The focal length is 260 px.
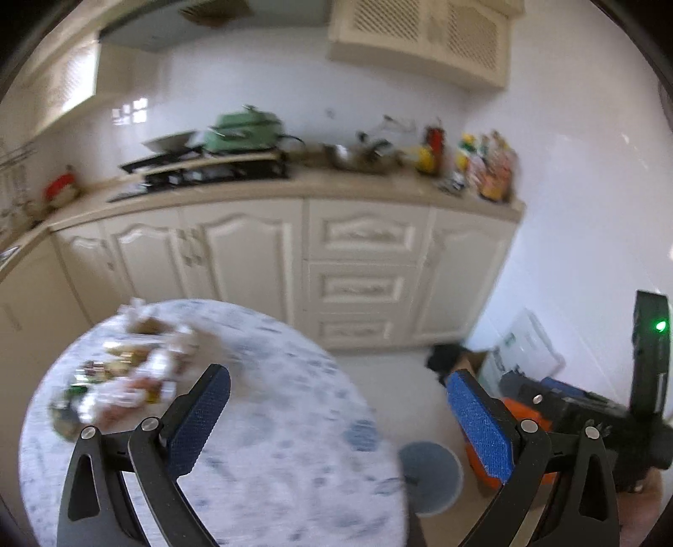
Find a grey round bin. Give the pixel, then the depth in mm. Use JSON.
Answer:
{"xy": [433, 467], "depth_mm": 700}

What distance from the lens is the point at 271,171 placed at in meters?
0.878

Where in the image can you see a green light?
(661, 326)

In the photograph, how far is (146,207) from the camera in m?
0.702

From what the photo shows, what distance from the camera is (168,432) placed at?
0.062 meters

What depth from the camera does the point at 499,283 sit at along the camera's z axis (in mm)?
1012

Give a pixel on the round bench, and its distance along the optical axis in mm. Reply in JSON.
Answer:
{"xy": [269, 442], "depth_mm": 243}

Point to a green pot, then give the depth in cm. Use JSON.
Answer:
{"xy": [244, 131], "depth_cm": 69.6}

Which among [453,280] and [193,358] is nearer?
[193,358]

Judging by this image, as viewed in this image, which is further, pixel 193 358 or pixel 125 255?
pixel 125 255

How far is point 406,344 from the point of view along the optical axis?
127.3 cm

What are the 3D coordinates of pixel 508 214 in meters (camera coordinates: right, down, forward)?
(0.686, -0.322, 0.857)

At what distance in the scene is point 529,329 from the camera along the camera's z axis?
72.0 centimetres

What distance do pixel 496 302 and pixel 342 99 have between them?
1.202m

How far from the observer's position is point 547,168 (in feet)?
2.116

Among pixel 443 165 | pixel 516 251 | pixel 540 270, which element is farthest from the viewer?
pixel 443 165

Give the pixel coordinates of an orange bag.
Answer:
[483, 464]

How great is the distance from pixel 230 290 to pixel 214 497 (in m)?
0.862

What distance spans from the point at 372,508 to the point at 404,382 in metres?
1.023

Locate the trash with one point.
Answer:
(126,379)

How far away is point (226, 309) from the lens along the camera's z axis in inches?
15.91

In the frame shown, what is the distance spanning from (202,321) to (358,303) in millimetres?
755

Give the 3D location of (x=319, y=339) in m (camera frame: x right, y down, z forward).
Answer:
(-0.080, 0.199, 1.177)
